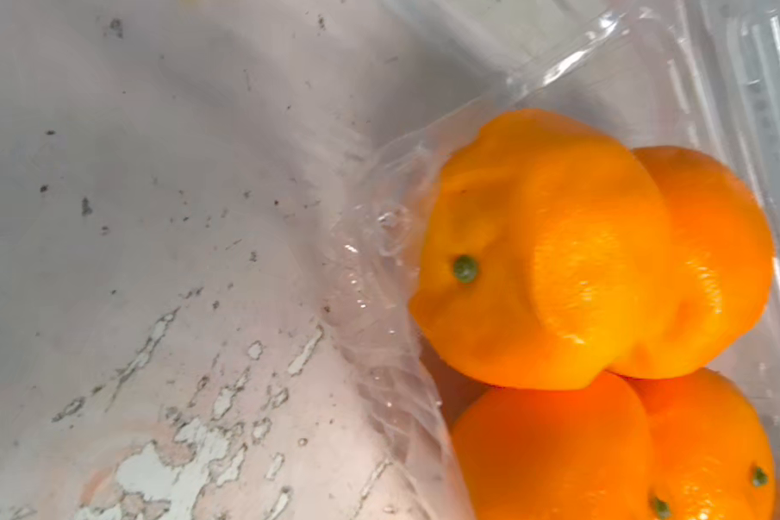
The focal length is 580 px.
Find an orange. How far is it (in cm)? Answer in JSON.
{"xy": [545, 244], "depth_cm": 13.9}
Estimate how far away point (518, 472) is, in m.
0.155
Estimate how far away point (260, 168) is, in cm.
17.0
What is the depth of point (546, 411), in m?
0.160
